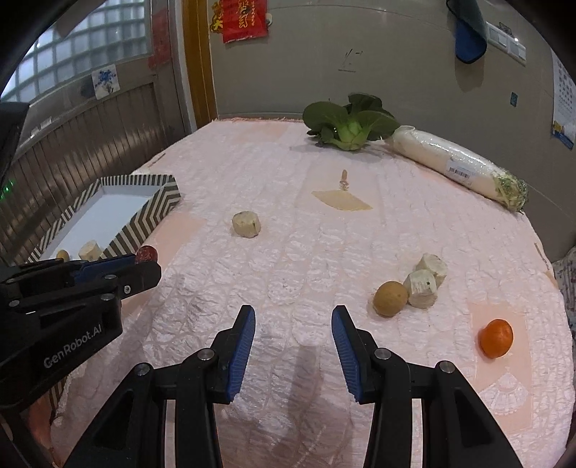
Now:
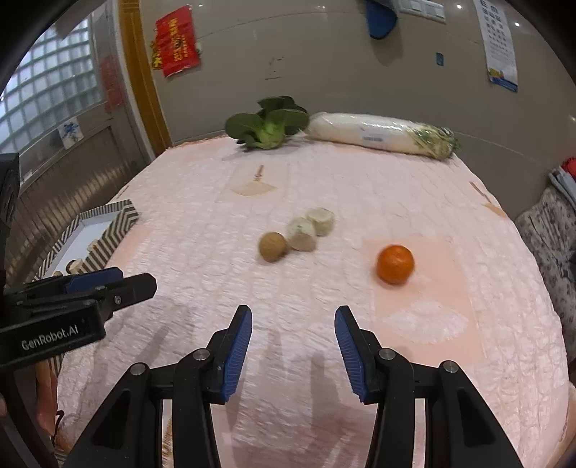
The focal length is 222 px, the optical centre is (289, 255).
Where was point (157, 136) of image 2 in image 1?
[203, 104]
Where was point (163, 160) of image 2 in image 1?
[210, 132]
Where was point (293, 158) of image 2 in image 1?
[378, 170]
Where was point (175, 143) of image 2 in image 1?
[222, 116]
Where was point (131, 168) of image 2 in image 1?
[167, 134]
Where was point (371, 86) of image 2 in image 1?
[445, 107]
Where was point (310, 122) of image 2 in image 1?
[395, 132]
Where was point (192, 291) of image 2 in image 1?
[279, 342]
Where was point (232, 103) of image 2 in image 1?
[295, 86]
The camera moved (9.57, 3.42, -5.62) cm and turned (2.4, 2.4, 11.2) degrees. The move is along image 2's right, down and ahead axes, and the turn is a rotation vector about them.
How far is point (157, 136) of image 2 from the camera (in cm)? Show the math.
Match in image 1: (203, 104)
Lens distortion: too large to triangulate
Depth ≈ 66.7 cm
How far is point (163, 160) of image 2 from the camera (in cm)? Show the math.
Match in image 1: (210, 132)
Lens distortion: too large to triangulate
Depth ≈ 53.2 cm
